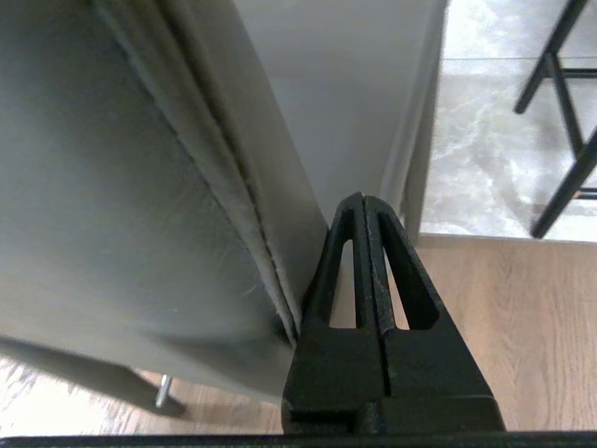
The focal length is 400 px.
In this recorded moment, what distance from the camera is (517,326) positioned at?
0.71 m

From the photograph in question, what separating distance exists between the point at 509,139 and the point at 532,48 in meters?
0.38

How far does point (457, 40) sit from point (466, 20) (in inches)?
4.28

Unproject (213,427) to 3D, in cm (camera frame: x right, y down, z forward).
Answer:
(-15.0, 36.2, 72.4)

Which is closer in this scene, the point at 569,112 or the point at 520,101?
the point at 569,112

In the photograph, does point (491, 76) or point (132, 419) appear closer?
point (132, 419)

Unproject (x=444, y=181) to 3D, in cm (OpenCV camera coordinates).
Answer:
(34.0, -9.9, 90.9)

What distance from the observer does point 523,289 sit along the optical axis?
2.445 feet

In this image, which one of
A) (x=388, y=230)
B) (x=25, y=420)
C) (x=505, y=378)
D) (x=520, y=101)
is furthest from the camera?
(x=520, y=101)

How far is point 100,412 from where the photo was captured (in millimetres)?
783

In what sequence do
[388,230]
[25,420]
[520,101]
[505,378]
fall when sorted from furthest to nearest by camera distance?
[520,101], [25,420], [505,378], [388,230]

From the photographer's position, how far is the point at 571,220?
800 millimetres

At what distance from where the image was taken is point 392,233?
0.367ft

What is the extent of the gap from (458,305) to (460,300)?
0.50 inches

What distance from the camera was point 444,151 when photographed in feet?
3.14

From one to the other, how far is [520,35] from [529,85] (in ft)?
1.15

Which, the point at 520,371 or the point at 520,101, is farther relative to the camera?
the point at 520,101

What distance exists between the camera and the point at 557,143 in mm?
913

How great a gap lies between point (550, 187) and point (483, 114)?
263 mm

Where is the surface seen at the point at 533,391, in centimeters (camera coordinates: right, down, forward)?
(40.2, 28.7, 65.0)

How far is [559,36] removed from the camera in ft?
2.56

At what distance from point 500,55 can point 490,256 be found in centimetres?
66.4

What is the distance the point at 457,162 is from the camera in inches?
36.70
